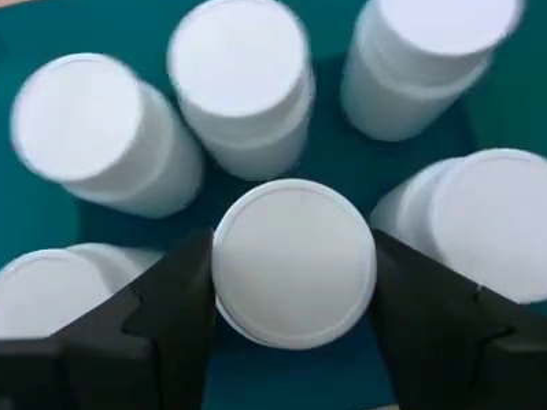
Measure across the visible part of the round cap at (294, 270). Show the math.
Physical span ~ 3.5 cm
Opposite edges: (294, 180), (294, 348)
Span in the image = 348 - 180 = 168 px
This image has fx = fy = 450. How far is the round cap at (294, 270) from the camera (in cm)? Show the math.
Depth = focal length * physical span / span in the image = 450 * 3.5 / 168 = 9.4 cm
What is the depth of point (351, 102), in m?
0.165
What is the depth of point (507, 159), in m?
0.104
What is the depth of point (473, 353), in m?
0.061
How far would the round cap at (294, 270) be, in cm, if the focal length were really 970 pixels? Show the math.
Depth = focal length * physical span / span in the image = 970 * 3.5 / 168 = 20.2 cm
